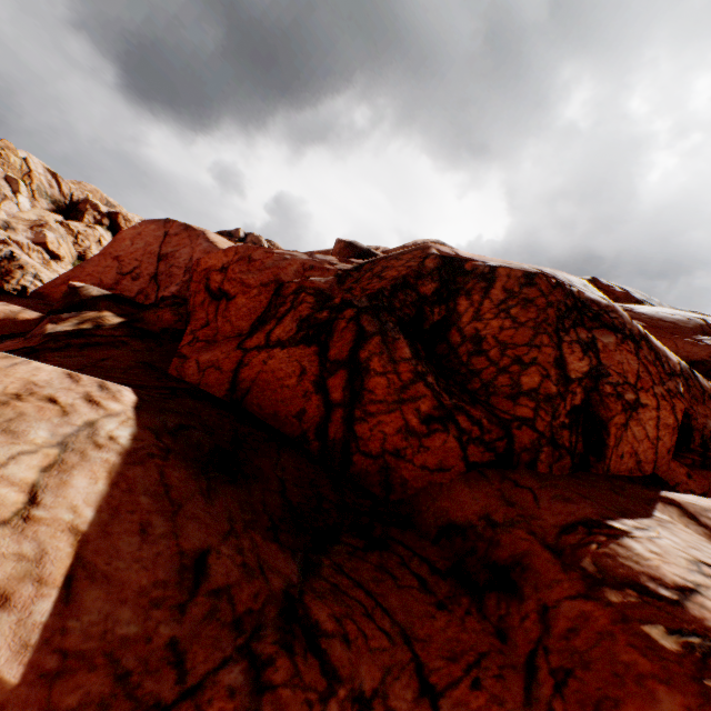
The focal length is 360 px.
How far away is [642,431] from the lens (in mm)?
10164

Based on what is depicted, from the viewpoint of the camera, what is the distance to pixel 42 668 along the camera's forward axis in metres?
3.46

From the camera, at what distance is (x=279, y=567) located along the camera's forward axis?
552cm

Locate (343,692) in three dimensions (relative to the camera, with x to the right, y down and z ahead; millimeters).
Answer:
(-163, 4698, 4953)

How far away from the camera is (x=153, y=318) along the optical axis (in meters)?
16.5

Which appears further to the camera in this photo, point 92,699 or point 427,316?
point 427,316

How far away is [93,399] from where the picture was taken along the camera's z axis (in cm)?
571

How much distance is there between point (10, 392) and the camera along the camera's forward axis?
5.20m

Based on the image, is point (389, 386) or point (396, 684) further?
point (389, 386)

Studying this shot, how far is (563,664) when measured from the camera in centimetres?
555

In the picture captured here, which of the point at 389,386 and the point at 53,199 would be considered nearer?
the point at 389,386

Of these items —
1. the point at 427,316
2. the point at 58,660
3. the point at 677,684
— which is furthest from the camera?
the point at 427,316

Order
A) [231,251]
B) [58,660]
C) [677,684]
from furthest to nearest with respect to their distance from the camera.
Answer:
1. [231,251]
2. [677,684]
3. [58,660]

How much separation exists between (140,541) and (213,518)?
1043mm

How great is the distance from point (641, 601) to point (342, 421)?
6.80 meters

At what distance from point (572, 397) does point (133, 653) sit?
10.1m

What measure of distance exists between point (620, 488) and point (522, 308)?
529cm

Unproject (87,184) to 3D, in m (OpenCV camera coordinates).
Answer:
(-43.32, -27.54, 57.41)

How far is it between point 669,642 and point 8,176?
66.7 metres

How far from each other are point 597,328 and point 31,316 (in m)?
25.2

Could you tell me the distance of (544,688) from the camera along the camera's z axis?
5.52m

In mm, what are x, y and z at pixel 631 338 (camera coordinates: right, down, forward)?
(8318, -519, 10711)

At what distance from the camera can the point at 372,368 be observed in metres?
9.59
